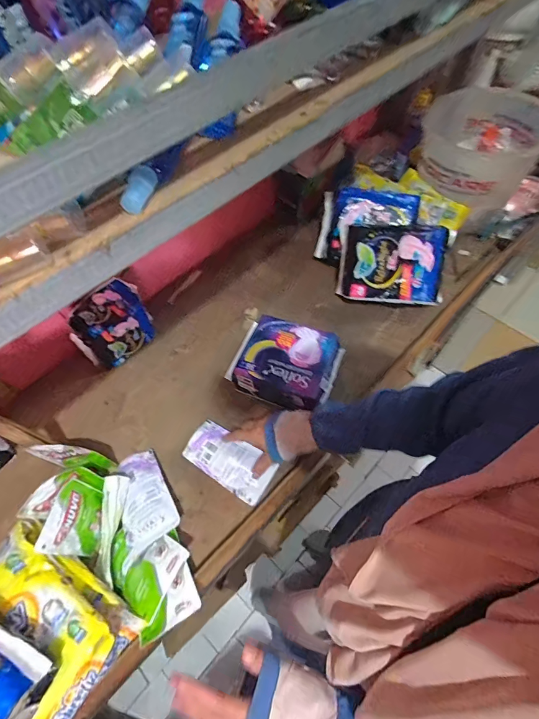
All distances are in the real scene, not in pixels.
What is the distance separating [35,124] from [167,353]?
0.491m

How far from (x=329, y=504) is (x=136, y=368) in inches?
36.34

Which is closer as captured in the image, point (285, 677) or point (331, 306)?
point (285, 677)

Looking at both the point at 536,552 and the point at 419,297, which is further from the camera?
the point at 419,297

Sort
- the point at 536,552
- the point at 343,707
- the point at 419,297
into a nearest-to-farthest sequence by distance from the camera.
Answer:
the point at 536,552, the point at 343,707, the point at 419,297

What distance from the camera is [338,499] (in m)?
1.328

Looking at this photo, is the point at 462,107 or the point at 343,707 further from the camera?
the point at 462,107

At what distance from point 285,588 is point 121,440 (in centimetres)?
84.3

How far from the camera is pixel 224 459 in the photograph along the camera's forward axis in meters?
0.628

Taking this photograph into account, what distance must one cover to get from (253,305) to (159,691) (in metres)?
1.157

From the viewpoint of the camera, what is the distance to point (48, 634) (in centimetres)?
42.7

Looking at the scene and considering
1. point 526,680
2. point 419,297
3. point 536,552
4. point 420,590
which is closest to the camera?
point 526,680

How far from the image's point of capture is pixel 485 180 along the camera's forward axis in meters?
0.788

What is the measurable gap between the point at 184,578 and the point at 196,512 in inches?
4.61

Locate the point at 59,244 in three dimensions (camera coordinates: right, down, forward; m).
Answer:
(-0.179, -0.098, 0.311)

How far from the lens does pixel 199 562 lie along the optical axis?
565 millimetres

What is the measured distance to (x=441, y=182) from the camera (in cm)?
81.6

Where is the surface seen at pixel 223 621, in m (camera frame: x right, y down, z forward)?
(-0.144, 0.826, 1.152)

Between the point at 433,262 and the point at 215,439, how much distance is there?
1.783 feet

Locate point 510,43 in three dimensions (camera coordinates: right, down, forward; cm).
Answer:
(72.3, -95.0, 109.8)

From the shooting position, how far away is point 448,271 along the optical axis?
2.768 ft

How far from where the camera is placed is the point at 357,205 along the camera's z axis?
790 mm

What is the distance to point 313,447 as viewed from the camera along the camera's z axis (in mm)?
548
